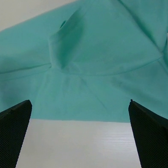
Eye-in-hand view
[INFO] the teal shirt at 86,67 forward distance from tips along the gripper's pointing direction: 13 centimeters
